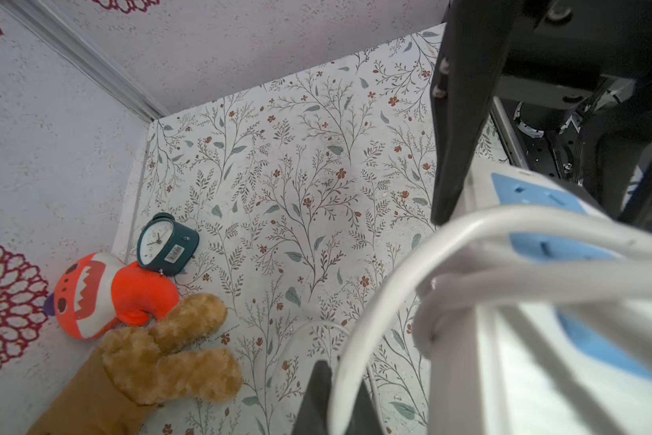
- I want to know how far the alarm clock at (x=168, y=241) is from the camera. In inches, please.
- Approximately 18 in
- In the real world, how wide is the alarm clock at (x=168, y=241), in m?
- Approximately 0.09 m
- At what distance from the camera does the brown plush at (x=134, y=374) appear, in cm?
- Approximately 33 cm
